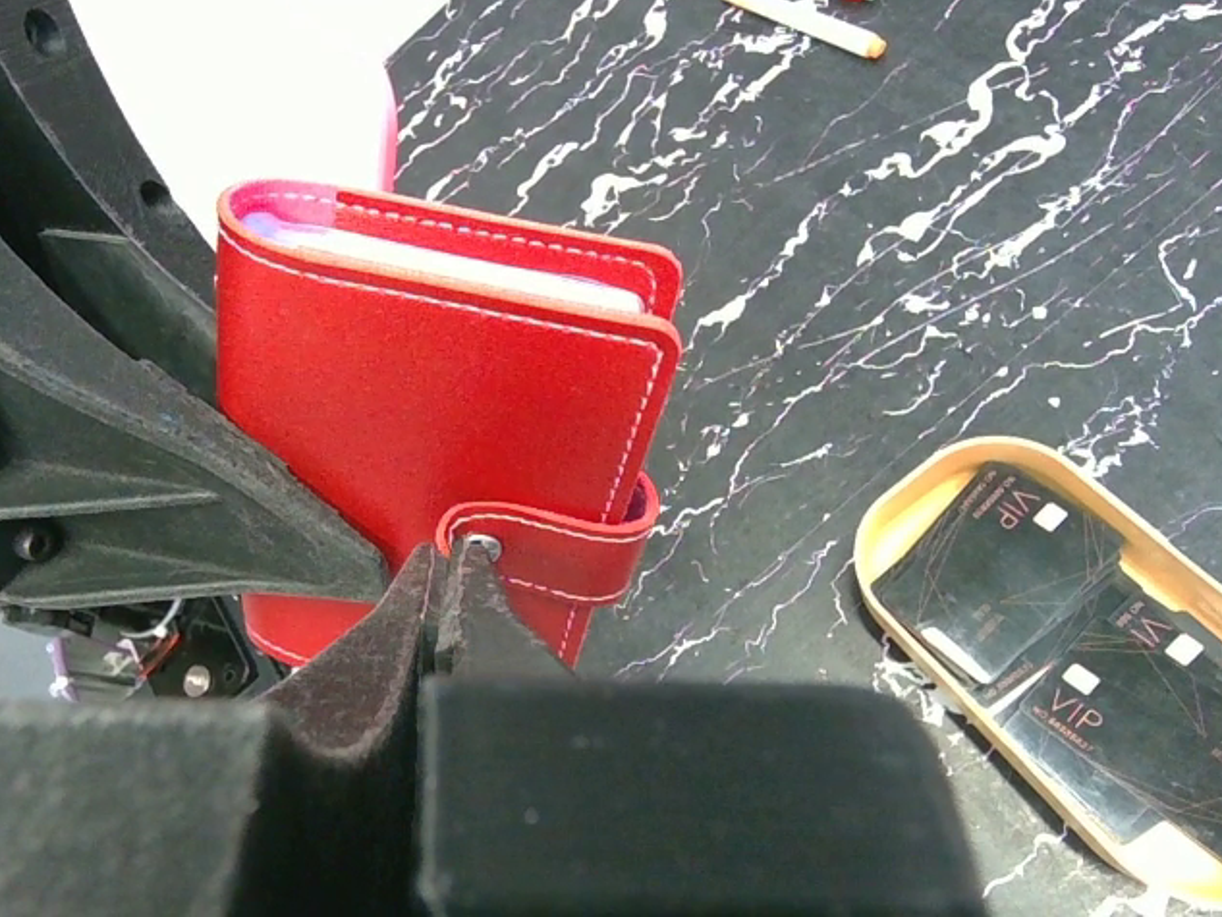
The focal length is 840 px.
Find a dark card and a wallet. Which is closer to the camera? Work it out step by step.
Dark card: at (999, 570), depth ≈ 36.3 cm
Wallet: at (446, 390), depth ≈ 13.0 cm
Depths: 13.0 < 36.3
Closer: wallet
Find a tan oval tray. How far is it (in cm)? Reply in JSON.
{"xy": [1163, 860], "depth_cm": 32.3}
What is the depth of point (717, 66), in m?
0.55
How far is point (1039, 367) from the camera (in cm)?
40.7
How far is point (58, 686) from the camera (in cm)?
59.4
